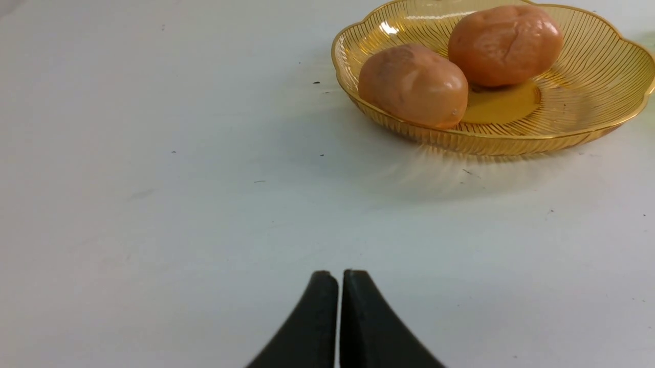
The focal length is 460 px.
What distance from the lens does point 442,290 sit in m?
0.26

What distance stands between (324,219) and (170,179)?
12.1 cm

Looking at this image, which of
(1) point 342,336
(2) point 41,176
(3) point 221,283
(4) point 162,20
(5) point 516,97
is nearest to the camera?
(1) point 342,336

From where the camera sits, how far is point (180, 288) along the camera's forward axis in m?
0.27

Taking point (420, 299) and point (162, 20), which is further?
point (162, 20)

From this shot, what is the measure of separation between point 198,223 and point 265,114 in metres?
0.13

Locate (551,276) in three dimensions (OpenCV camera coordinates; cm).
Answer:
(12.6, 4.9, 26.3)

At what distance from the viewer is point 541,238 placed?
0.28 m

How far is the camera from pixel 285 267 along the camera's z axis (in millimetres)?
275

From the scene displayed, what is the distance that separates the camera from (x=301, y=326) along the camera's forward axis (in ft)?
0.28

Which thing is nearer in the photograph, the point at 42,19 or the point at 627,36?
the point at 627,36

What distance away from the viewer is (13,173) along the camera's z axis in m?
0.35

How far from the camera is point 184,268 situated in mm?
279

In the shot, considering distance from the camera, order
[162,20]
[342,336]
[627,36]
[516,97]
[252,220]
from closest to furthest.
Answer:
[342,336], [252,220], [516,97], [627,36], [162,20]

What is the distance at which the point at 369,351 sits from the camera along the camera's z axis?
79 millimetres

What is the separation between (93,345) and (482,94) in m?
0.34

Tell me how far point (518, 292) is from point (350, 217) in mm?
109

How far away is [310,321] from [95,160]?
328mm

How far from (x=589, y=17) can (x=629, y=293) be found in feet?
0.89

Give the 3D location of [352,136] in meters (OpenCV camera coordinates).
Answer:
(0.018, -0.043, 0.368)

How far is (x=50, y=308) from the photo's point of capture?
262 millimetres

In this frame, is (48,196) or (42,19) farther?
(42,19)

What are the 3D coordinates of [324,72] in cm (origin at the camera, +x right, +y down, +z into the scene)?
(-0.5, -11.4, 44.7)
